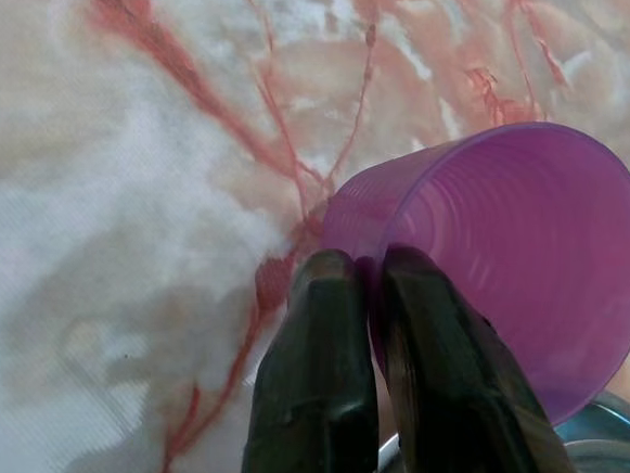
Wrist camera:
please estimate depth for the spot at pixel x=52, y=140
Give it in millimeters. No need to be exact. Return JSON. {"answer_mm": 147}
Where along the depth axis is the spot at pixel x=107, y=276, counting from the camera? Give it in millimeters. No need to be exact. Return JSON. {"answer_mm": 147}
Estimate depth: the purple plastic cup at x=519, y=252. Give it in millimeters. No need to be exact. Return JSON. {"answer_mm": 146}
